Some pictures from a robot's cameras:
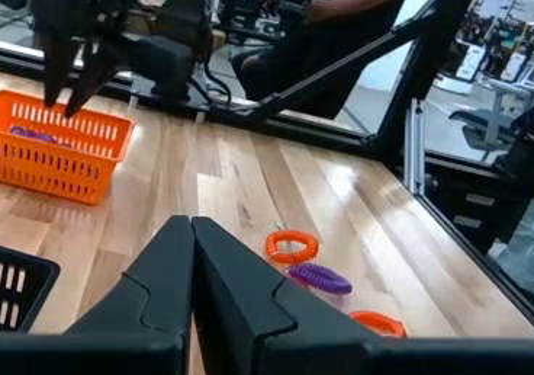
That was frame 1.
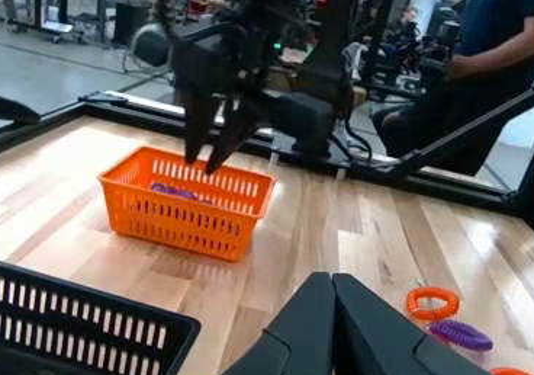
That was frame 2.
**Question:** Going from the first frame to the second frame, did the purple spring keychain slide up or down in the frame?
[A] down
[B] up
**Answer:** [A]

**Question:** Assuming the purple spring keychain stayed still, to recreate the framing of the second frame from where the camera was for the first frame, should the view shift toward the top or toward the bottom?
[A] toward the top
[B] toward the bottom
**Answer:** [A]

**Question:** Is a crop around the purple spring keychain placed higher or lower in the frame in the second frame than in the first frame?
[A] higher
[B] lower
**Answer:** [B]

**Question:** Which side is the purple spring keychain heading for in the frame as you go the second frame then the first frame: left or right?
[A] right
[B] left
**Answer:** [B]

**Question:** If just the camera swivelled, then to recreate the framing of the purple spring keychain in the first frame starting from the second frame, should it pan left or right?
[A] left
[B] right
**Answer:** [B]

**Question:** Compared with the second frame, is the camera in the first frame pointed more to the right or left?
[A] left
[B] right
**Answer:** [B]

